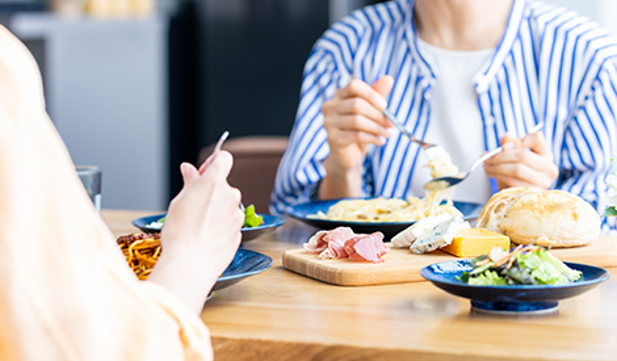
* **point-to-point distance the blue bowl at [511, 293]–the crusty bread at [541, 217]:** 1 foot
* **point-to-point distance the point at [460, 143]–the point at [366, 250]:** 2 feet
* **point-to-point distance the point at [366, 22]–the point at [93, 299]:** 4 feet
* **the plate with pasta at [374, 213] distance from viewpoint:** 6 feet
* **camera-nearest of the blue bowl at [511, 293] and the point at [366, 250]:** the blue bowl at [511, 293]
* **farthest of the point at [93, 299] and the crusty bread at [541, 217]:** the crusty bread at [541, 217]
